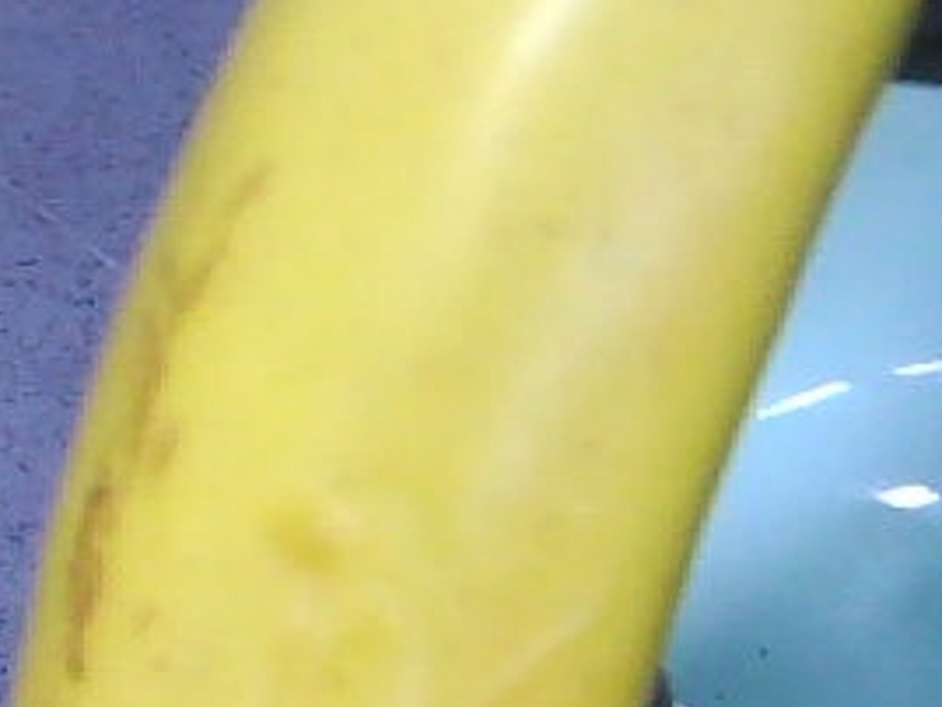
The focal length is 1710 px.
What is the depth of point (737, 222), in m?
0.10
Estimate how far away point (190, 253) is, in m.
0.10
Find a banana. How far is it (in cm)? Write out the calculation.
Pixel: (551, 75)
Endpoints: (86, 417), (676, 580)
Size in the image = sqrt((676 - 86)^2 + (580 - 417)^2) = 612 px
True size ≈ 3.5 cm
Distance from the camera = focal length * true size / size in the image = 1710 * 3.5 / 612 = 9.8 cm
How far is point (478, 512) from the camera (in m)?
0.09
